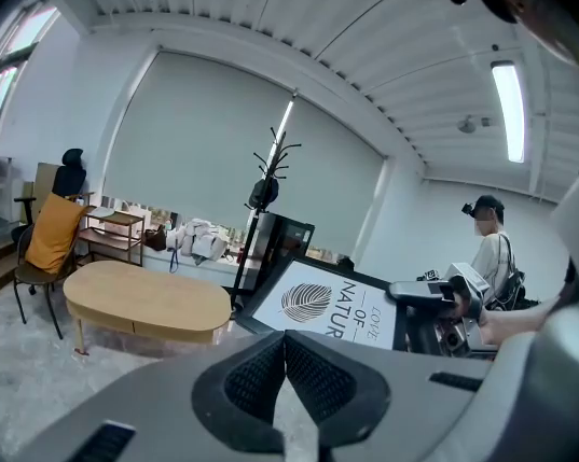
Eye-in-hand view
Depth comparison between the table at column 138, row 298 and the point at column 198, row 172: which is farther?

point at column 198, row 172

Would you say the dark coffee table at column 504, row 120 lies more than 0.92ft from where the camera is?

not in the image

